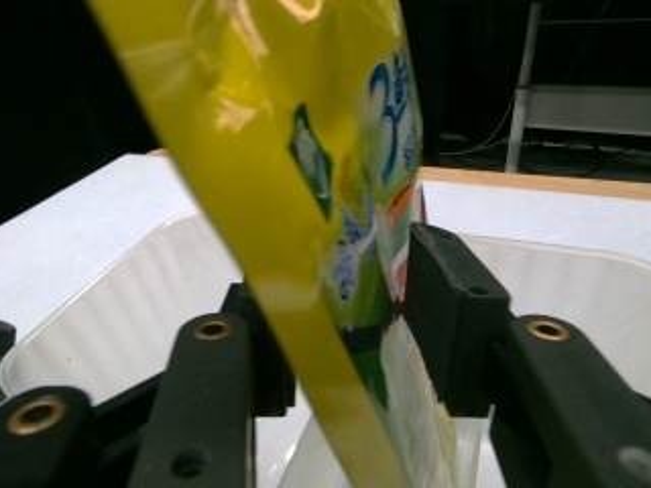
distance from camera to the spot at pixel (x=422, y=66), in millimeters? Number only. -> 1522
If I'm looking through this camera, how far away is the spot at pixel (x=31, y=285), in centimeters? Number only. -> 35.0
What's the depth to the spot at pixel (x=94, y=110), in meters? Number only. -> 1.231
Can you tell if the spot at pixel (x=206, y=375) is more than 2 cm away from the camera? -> Yes.
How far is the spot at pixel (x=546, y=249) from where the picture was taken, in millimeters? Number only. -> 187
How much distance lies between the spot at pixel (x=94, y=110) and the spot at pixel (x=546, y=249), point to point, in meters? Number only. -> 1.338
